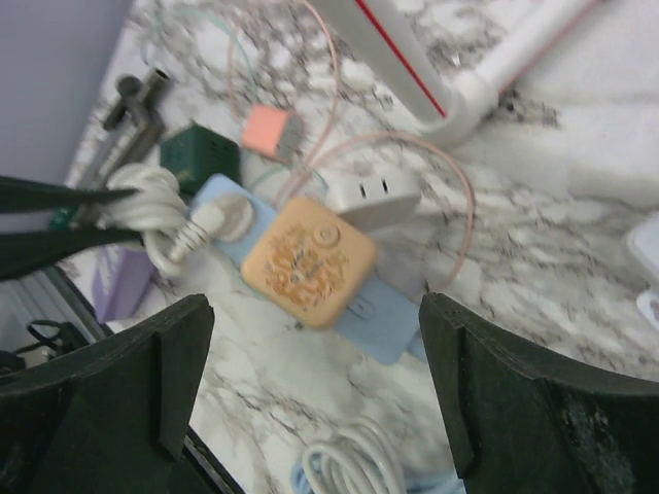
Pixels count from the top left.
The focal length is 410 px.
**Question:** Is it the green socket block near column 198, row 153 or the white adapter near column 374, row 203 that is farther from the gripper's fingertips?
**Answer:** The green socket block.

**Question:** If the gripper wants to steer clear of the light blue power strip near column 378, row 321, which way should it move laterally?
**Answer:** Left.

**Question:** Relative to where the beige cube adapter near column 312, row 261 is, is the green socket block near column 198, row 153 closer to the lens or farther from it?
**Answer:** Farther.

